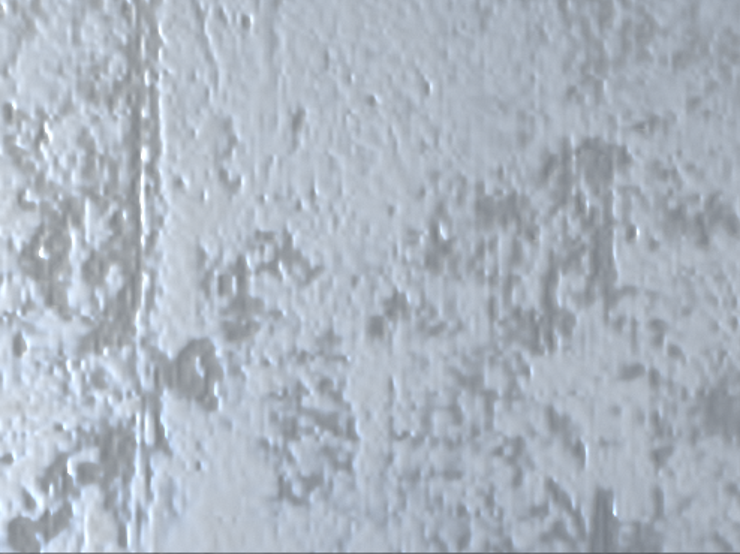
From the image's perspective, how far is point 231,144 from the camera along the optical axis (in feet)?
2.10

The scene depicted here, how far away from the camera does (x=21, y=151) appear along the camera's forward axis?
65 centimetres

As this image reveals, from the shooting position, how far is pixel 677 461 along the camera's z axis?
63 centimetres

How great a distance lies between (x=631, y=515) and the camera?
633 mm

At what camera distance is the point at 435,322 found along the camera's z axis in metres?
0.64

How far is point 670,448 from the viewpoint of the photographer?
631 mm

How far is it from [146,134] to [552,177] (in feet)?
0.64

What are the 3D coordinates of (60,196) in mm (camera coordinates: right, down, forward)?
(-148, -39, 648)

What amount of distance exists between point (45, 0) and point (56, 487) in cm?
23

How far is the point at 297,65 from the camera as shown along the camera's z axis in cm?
64

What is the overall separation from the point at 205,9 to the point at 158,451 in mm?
213

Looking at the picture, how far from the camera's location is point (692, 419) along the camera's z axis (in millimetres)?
630

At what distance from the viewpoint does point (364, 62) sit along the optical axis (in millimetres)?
637

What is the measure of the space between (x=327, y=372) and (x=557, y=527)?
0.44ft

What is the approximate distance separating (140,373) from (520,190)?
8.0 inches

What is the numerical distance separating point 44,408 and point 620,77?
32 centimetres

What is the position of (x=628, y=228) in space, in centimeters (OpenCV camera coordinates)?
(12, -2, 63)

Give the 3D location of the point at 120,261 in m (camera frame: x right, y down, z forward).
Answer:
(-0.12, -0.01, 0.65)
